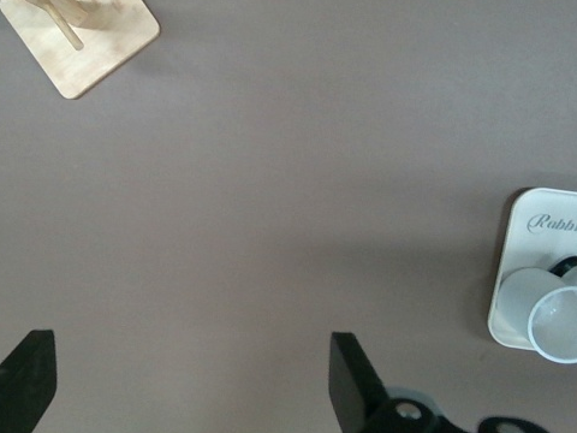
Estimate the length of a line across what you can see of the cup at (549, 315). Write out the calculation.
True size ≈ 10.7 cm
Opposite edges: (549, 271), (549, 359)
Size in pixels = 359 - 271 = 88 px
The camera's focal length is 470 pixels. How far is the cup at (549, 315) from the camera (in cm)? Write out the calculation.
Distance from the camera = focal length · true size / size in pixels = 470 · 10.7 / 88 = 57.1 cm
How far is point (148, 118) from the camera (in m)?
0.634
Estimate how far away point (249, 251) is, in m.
0.647
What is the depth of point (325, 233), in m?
0.637
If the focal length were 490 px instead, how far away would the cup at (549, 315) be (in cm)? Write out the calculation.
Distance from the camera = focal length · true size / size in pixels = 490 · 10.7 / 88 = 59.6 cm
